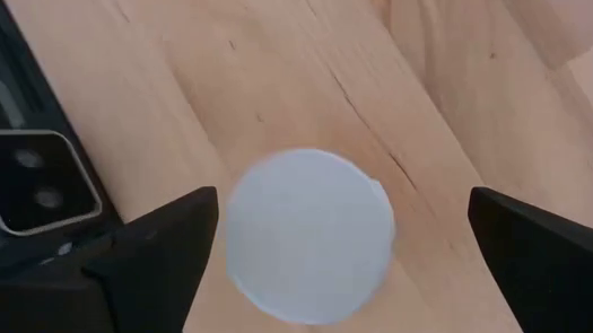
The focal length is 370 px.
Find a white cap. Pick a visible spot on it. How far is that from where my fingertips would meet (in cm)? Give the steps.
Where the fingertips would meet: at (348, 200), depth ≈ 10.9 cm
White cap: at (310, 215), depth ≈ 9.3 cm
Ahead = object depth - fingertip depth = 9.3 - 10.9 = -1.6 cm
Right of the fingertips ≈ -1.1 cm
Down from the fingertips ≈ 0.1 cm
Straight-line distance = sqrt(ahead^2 + right^2 + down^2) = sqrt((-1.6)^2 + (-1.1)^2 + 0.1^2) = 1.9 cm
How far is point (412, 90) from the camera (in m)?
0.16
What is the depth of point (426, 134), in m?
0.15
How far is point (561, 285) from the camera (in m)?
0.07
